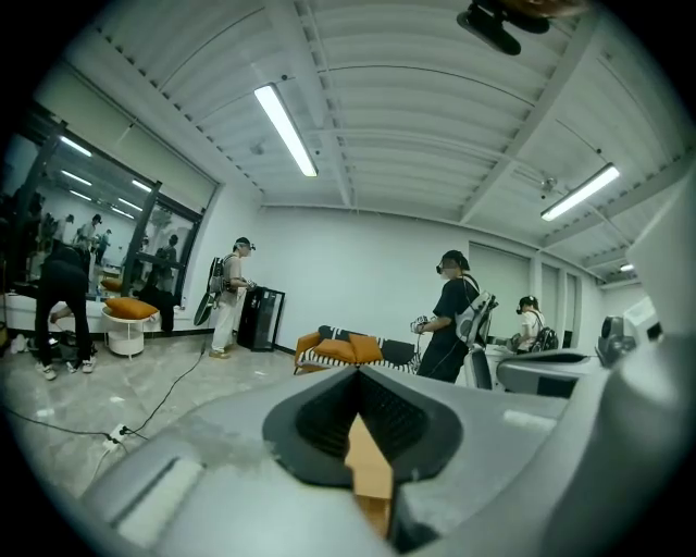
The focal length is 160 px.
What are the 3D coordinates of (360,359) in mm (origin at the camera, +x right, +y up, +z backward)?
(95, -883, -1787)

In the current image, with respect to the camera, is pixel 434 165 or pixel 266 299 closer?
pixel 434 165

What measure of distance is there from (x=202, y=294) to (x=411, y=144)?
349.8cm

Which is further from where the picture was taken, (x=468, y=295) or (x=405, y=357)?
(x=405, y=357)

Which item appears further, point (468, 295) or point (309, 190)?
point (309, 190)

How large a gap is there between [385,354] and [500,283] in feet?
7.262

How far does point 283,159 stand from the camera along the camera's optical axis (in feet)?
6.157

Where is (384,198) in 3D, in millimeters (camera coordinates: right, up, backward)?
(508, 1340, -2399)

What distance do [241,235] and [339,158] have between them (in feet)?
7.235

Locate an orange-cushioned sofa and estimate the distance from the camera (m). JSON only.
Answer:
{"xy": [345, 350], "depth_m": 1.847}

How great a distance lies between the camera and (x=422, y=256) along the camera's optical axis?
7.836 ft

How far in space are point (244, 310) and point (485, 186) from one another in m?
3.816

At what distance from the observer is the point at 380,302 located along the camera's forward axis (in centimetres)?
241.6

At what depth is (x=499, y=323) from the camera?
6.855 feet

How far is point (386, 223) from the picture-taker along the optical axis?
8.338 feet

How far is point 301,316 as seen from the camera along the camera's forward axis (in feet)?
8.470

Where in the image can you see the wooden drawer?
[370, 471]

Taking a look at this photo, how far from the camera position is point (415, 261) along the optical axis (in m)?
2.397

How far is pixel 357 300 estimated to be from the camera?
247.6cm
